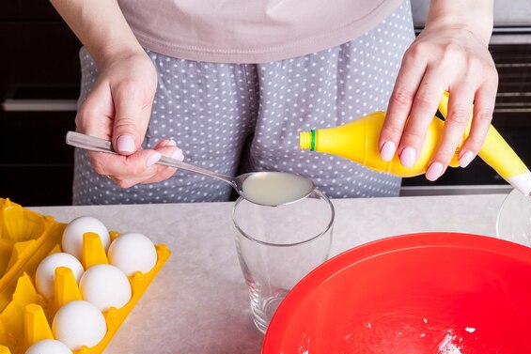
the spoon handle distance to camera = 0.85 m.
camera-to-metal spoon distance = 0.87 m.
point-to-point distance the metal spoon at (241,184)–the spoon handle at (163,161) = 0.07 m.
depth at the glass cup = 0.80 m.
